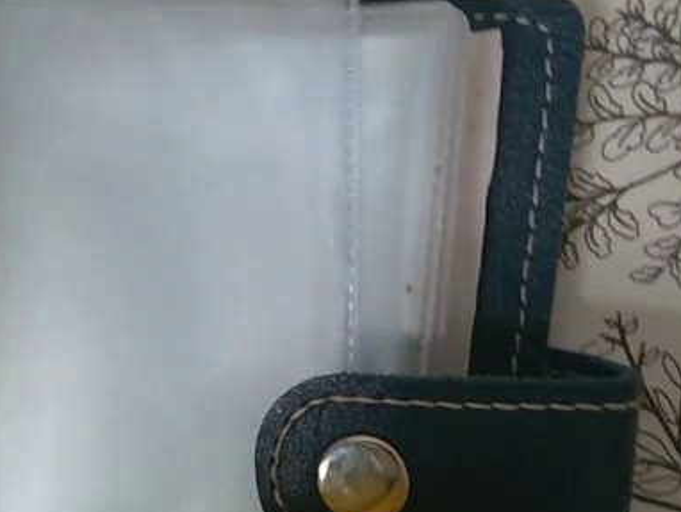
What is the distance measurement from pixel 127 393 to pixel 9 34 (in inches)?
1.96

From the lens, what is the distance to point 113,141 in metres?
0.09

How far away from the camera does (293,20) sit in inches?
3.25

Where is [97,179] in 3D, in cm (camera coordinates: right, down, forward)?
(-3.1, -1.0, 8.7)

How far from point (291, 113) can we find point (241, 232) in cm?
1.5

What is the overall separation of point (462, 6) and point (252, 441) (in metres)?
0.06

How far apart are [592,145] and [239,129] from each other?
44mm

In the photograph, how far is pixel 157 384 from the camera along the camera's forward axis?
0.09 m

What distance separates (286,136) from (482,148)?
0.074 feet

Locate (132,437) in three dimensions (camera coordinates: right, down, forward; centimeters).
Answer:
(-2.7, 2.3, 8.7)

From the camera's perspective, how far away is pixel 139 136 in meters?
0.09

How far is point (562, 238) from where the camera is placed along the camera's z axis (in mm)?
90

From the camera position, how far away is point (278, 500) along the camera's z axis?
0.07 metres

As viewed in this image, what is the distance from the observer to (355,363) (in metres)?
0.08

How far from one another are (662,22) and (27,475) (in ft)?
0.33

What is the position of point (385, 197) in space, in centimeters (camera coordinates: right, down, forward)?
(0.5, -0.7, 8.2)

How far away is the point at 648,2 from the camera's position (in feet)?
0.29

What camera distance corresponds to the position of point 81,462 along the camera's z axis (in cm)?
8.8
